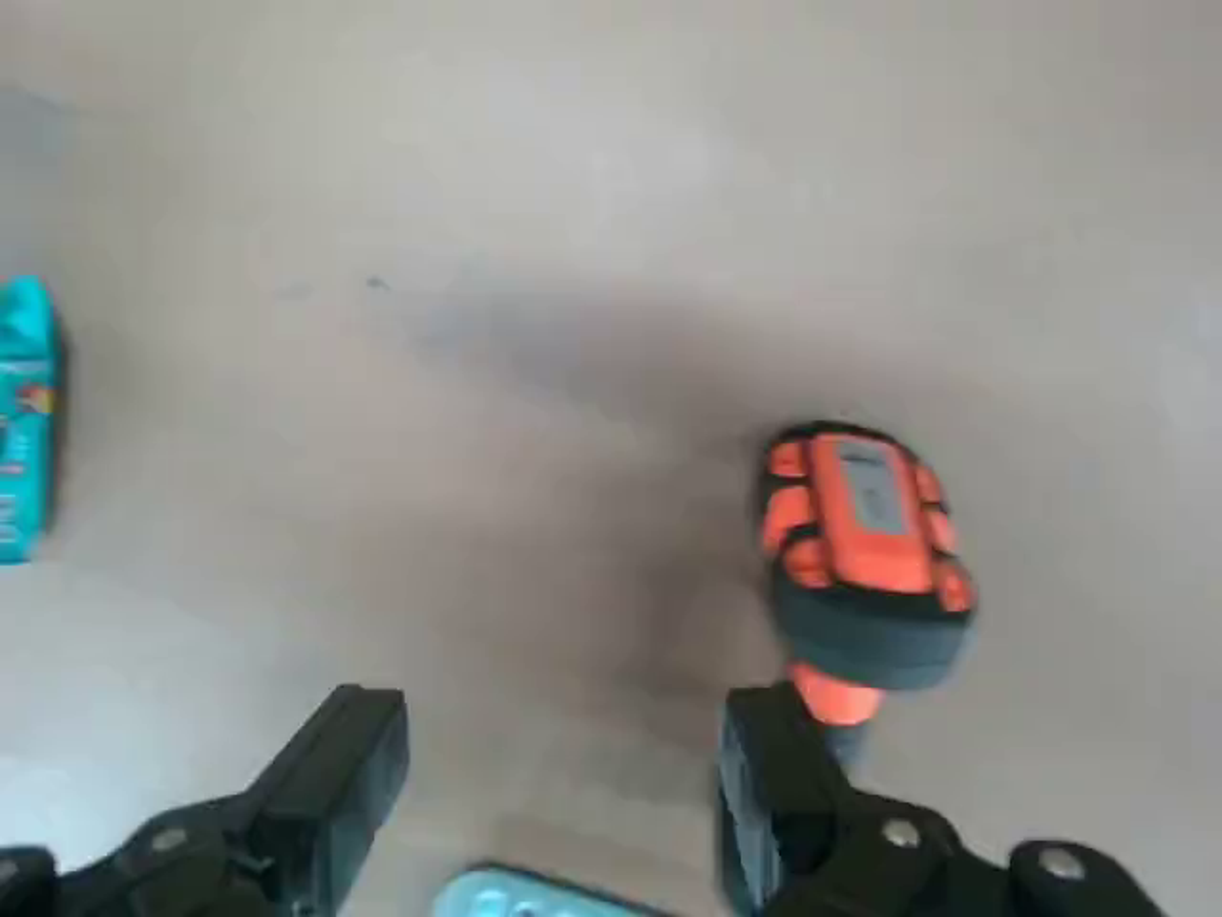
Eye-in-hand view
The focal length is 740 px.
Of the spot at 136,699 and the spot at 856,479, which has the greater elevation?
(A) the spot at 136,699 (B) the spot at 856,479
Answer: B
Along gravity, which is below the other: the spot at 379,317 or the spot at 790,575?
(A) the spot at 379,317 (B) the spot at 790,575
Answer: A
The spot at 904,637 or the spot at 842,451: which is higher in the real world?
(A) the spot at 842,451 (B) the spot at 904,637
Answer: B
